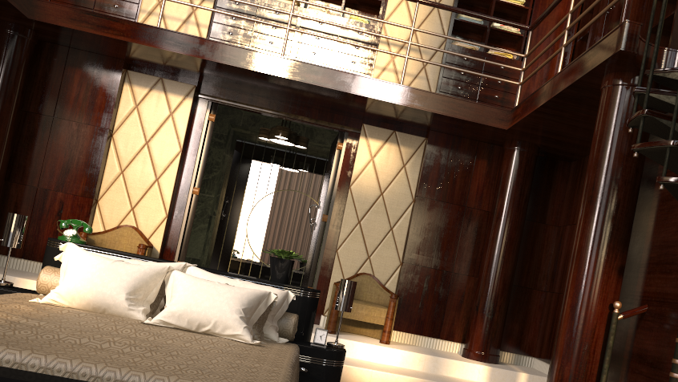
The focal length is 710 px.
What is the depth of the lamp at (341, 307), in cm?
407.6
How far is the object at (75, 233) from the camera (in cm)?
409.8
